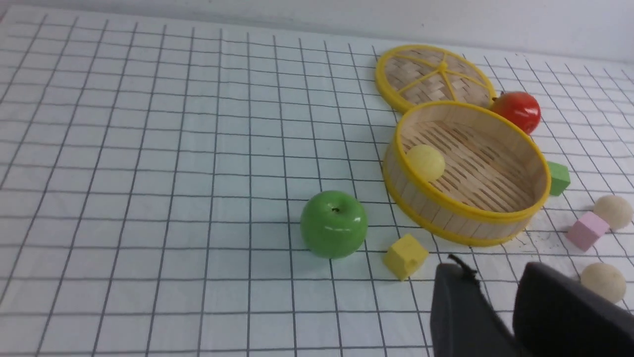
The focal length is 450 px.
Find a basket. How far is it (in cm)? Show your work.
Pixel: (446, 218)
Endpoints: (390, 142), (542, 206)
Size in pixels = √((542 − 390)² + (206 − 142)²) = 165 px
Actual size ≈ 20.9 cm
Distance = focal length × actual size ÷ size in pixels = 450 × 20.9 ÷ 165 = 57.0 cm
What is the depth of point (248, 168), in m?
0.61
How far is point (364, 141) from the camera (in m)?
0.69
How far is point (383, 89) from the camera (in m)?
0.76
